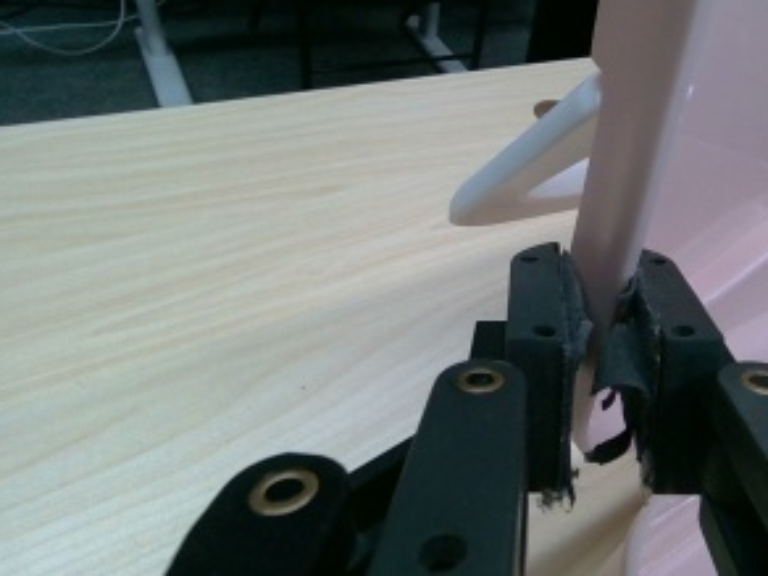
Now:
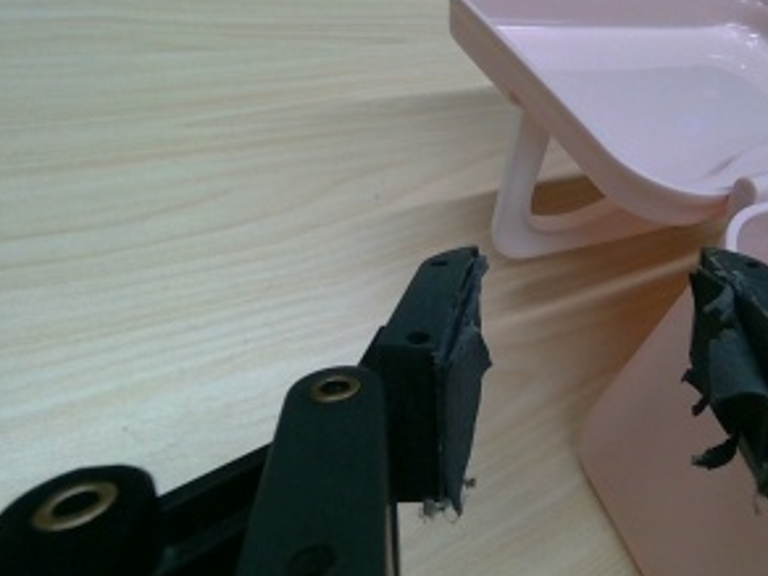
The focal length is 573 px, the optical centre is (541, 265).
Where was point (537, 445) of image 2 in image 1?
out of view
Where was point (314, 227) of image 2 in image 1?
[231, 439]
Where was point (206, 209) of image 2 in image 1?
[108, 437]
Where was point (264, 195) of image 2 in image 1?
[176, 408]
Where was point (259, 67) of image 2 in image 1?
[181, 246]
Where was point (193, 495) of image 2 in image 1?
on the gripper
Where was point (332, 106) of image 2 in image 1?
[259, 281]
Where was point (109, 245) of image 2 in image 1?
out of view
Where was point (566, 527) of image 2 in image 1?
out of view
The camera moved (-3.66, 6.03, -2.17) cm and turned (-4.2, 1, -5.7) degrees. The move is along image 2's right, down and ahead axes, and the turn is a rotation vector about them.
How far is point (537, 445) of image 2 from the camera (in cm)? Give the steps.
Match in image 1: out of view, so can't triangulate
Depth ≈ 23.2 cm
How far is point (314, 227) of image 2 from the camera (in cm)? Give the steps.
Match in image 1: (231, 439)
Lens distortion: small
Corrected for the turn = (231, 439) rotated by (4.2, -1, 5.7) degrees = (210, 364)
Shift in y = 364 - 227 = 137 px
Pixels from centre = 364 - 265 = 99 px
Depth = (focal length * move down - pixels from centre * move ahead) / shift = (573 * 6.03 - 99 * (-2.17)) / 137 = (3455.19 - (-214.83)) / 137 = 3670.02 / 137 = 26.8 cm
